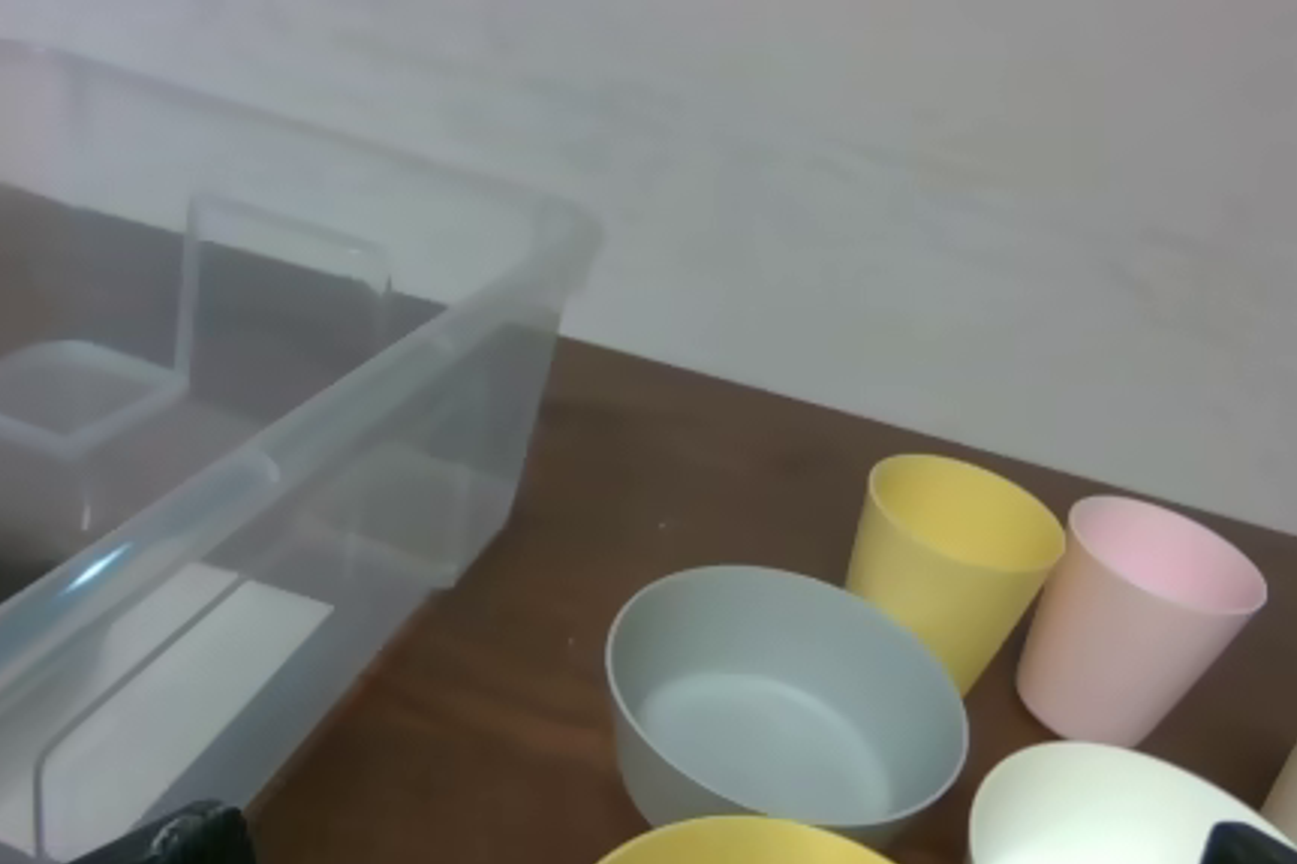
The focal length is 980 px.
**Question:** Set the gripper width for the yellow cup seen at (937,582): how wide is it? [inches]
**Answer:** 2.7 in, roughly.

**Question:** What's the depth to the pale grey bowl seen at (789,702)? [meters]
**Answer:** It's 0.368 m away.

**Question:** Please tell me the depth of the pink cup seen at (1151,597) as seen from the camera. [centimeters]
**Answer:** Maybe 34.1 cm.

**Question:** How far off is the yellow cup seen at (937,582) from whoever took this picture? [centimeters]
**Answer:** It's roughly 34.1 cm from the lens.

